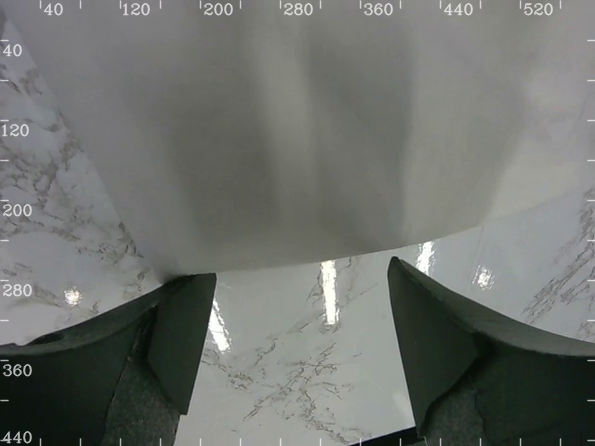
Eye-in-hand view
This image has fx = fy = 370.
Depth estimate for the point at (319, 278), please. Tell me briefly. Estimated at 170 millimeters.
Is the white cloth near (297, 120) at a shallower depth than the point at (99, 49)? no
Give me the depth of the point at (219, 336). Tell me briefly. 178 millimeters.
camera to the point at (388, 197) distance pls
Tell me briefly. Roughly 151 millimeters.
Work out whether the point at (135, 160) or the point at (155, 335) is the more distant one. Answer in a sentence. The point at (135, 160) is deeper.
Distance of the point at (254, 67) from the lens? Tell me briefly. Estimated at 108 millimeters.
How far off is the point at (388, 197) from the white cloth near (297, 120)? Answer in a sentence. It's about 53 millimeters.
